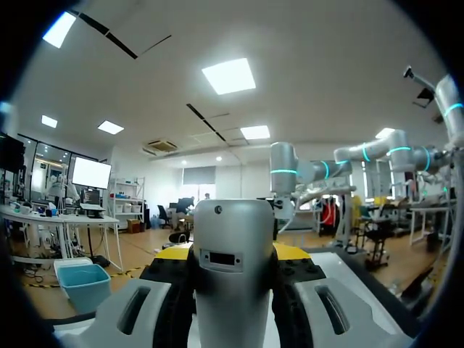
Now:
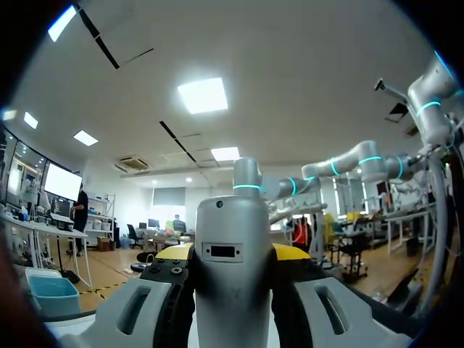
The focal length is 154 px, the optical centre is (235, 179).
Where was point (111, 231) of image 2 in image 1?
[141, 213]
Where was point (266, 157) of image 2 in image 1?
[299, 135]
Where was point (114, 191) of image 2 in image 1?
[143, 174]
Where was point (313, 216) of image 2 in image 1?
[342, 197]
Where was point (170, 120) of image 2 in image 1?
[196, 102]
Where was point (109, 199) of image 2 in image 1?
[138, 183]
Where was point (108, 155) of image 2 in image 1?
[135, 140]
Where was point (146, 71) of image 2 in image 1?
[166, 57]
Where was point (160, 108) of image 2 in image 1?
[185, 91]
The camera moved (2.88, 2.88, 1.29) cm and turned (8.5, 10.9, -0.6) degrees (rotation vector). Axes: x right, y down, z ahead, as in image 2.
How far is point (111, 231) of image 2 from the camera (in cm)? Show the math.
Same point in image 1: (141, 213)
Lens distortion: too large to triangulate
Depth by eye ≈ 330.7 cm
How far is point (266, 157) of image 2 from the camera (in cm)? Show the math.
Same point in image 1: (299, 135)
Lens distortion: too large to triangulate
Depth by eye ≈ 387.7 cm
